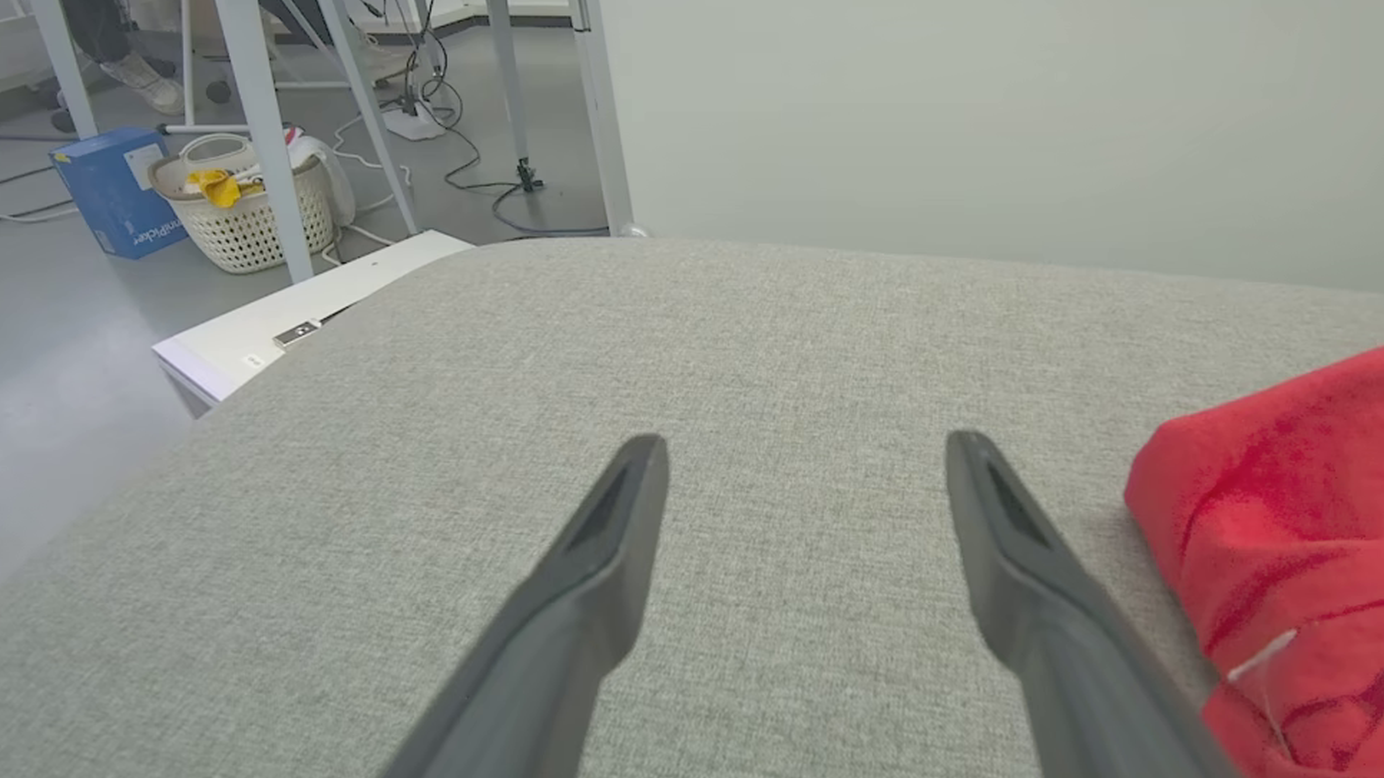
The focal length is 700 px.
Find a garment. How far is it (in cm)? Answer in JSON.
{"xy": [89, 6], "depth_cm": 152.9}
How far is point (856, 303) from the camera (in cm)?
31.6
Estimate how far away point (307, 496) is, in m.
0.23
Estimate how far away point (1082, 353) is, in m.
0.28
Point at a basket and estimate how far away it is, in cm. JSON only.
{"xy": [229, 232], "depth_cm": 102.2}
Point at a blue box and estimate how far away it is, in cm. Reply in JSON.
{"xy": [102, 164], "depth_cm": 105.3}
